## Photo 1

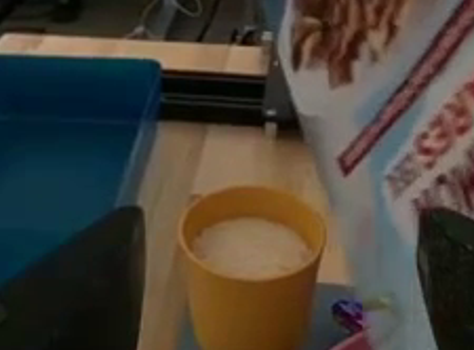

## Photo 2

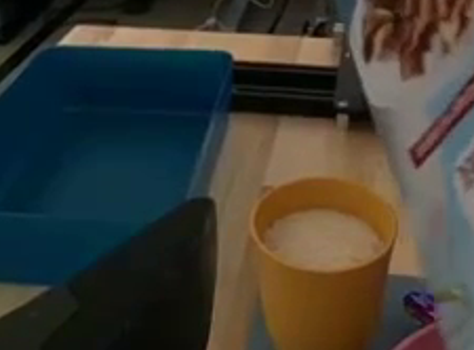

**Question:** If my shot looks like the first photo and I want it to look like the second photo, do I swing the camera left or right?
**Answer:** Left.

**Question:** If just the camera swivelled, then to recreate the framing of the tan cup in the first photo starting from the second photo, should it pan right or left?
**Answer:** Right.

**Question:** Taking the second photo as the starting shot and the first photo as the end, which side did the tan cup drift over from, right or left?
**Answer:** Right.

